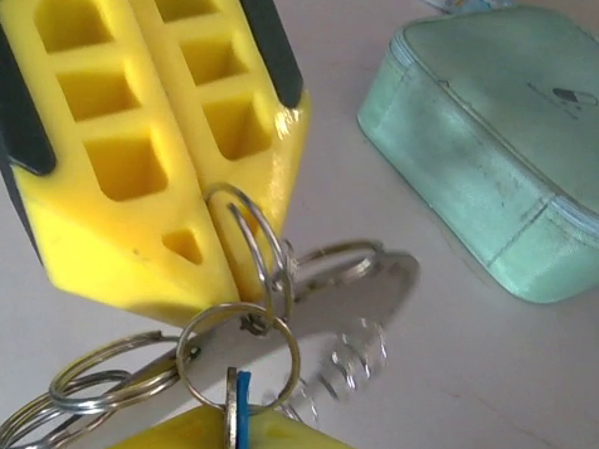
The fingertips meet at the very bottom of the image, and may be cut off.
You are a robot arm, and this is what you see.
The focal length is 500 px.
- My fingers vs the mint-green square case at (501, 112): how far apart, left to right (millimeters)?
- Probably 203mm right.
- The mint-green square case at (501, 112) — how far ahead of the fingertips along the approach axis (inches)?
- Still 12.5in.
